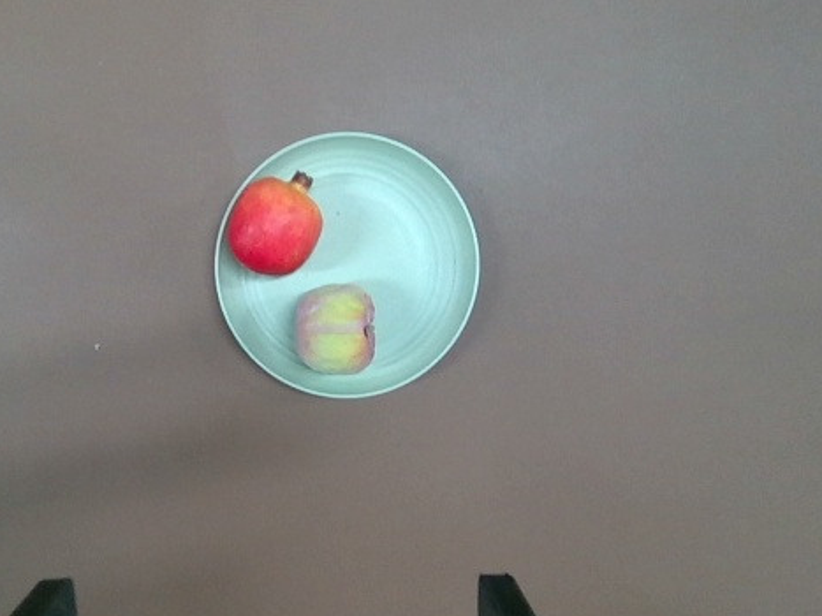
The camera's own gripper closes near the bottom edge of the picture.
For the arm to point straight at the fruit at (277,219), its up/down shift in the gripper's own frame is 11.1 centimetres up.
In the gripper's forward direction, the gap from the tips to the fruit at (277,219) measures 38.1 centimetres.
In the photo, the fruit at (277,219) is found to the left of the gripper.
